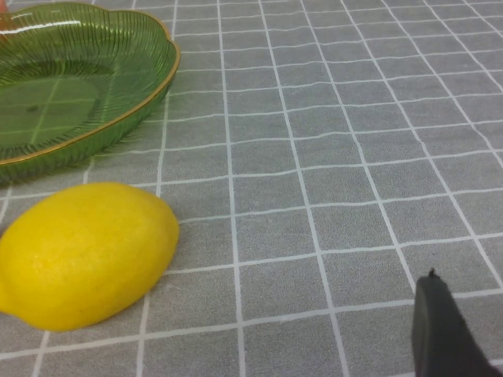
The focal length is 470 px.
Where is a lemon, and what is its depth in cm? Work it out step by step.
Position in the image: (86, 250)
Opposite edges: (46, 197), (113, 314)
Span in pixels = sqrt((113 - 46)^2 + (314 - 197)^2) = 135 px
Real span ≈ 6.6 cm
Distance = focal length * real span / span in pixels = 470 * 6.6 / 135 = 23.0 cm
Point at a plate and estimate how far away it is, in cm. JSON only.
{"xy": [67, 64], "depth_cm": 44.1}
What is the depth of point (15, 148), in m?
0.348
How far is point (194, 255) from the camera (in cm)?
27.6
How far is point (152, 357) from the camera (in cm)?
23.0
